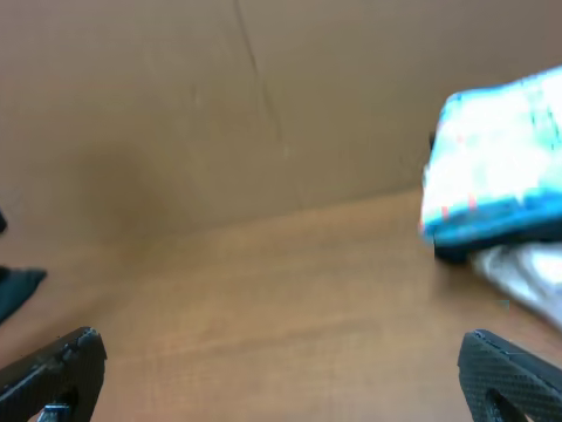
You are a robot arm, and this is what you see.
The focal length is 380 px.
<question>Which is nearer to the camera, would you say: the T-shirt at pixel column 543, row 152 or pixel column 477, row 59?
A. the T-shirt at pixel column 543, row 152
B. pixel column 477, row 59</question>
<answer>A. the T-shirt at pixel column 543, row 152</answer>
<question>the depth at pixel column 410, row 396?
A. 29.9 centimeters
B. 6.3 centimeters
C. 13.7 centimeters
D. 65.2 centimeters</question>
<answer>A. 29.9 centimeters</answer>
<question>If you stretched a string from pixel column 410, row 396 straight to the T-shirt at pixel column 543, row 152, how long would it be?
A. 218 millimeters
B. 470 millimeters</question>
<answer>A. 218 millimeters</answer>
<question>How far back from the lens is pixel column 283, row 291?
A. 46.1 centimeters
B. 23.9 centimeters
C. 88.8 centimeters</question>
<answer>A. 46.1 centimeters</answer>
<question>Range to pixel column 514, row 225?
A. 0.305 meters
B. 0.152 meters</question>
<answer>A. 0.305 meters</answer>
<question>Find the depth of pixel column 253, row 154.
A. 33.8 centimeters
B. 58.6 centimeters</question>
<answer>B. 58.6 centimeters</answer>
